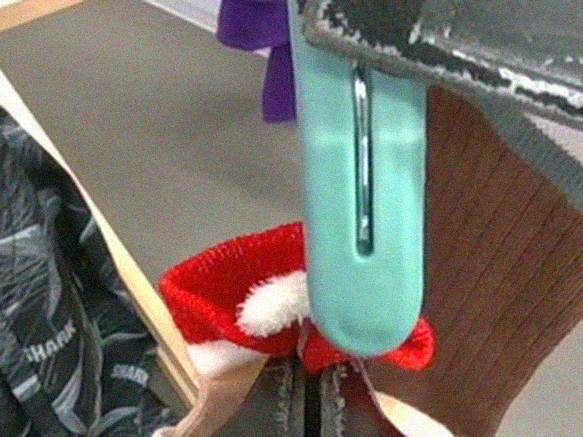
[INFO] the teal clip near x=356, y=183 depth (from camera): 3.5 inches
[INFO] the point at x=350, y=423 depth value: 4.1 inches
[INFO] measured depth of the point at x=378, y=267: 3.6 inches
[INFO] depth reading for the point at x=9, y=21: 24.4 inches
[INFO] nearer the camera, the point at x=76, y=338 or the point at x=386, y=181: the point at x=386, y=181
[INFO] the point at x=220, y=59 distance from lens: 24.8 inches
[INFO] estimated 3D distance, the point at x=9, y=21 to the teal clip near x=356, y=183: 23.4 inches
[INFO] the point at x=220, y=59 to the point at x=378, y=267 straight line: 22.0 inches
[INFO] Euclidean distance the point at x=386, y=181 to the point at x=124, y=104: 20.8 inches
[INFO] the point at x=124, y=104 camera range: 23.3 inches
